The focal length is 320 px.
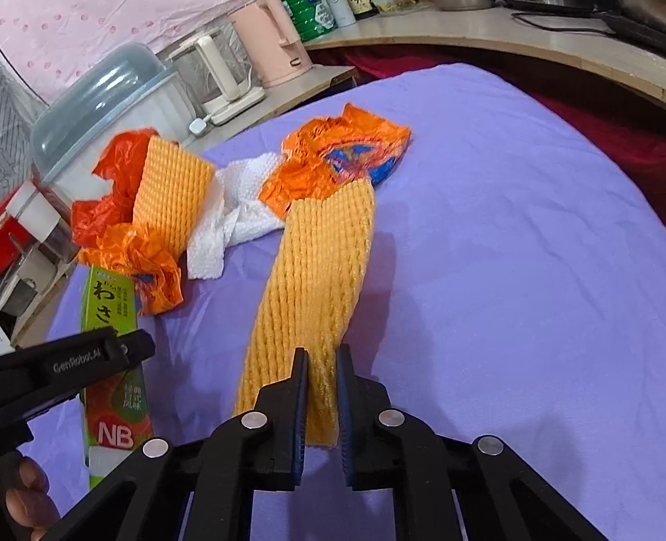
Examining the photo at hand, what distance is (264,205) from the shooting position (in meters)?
0.26

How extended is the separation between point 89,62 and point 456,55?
0.88 m

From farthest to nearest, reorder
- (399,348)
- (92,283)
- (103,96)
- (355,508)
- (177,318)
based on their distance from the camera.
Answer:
(103,96) > (177,318) > (92,283) > (399,348) > (355,508)

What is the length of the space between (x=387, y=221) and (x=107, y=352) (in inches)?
7.20

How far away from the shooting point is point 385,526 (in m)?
0.10

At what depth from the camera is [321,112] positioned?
0.38 m

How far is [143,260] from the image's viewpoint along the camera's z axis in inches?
8.31

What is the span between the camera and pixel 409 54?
0.52 m

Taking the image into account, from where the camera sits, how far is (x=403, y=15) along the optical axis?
63.3 cm

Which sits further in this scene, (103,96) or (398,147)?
(103,96)

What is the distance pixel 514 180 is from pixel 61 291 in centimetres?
81.0

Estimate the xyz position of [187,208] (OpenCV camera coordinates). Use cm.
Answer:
(-11.2, -4.9, 22.7)

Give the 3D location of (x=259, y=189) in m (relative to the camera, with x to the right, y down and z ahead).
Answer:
(-0.065, -0.072, 0.271)

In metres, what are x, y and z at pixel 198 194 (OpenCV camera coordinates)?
(-0.101, -0.059, 0.224)

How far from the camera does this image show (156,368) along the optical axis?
0.20 meters

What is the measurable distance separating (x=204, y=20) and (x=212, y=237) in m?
0.83

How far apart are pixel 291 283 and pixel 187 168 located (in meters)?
0.14

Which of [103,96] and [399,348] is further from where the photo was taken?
[103,96]

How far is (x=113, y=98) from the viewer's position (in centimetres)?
50.0

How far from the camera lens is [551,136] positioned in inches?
8.57

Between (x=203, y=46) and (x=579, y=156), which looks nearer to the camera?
(x=579, y=156)

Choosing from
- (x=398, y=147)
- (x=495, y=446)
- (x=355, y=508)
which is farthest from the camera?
(x=398, y=147)

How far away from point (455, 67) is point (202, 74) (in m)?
0.57
